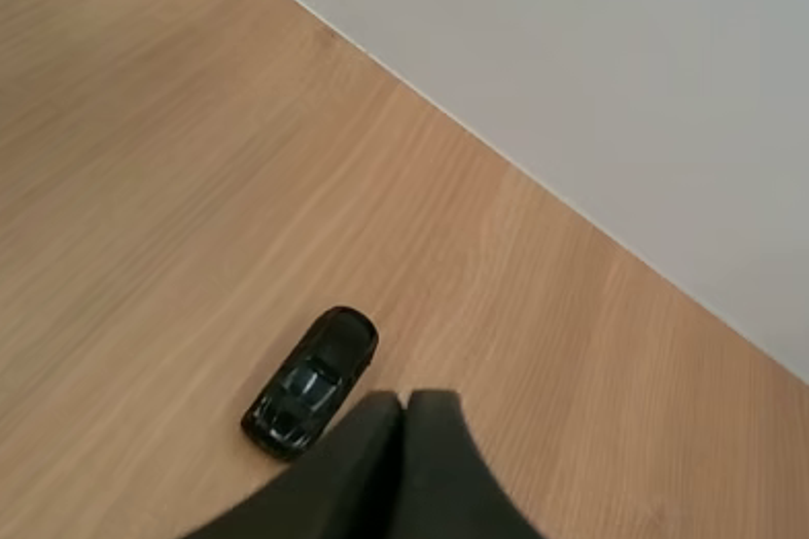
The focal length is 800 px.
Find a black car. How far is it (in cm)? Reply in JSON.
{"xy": [287, 416], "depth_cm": 28.5}
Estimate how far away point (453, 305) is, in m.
0.39
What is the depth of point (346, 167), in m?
0.40
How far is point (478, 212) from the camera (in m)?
0.44
